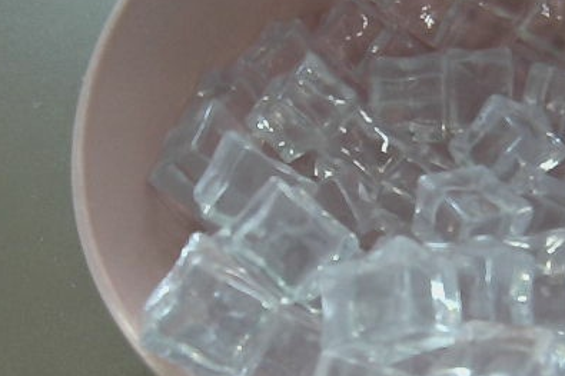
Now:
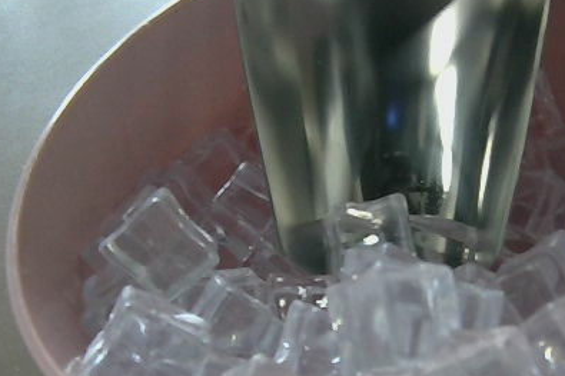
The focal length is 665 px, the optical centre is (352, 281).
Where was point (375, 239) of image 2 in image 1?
moved
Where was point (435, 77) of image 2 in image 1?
moved
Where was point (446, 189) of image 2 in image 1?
moved
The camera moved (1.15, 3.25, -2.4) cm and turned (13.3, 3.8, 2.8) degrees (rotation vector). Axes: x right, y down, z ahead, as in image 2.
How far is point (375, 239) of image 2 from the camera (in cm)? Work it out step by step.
In image 1: it moved, so can't triangulate
Depth by eye ≈ 19.4 cm
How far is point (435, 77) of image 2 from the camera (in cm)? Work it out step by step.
In image 1: it moved, so can't triangulate
Depth by eye ≈ 17.7 cm
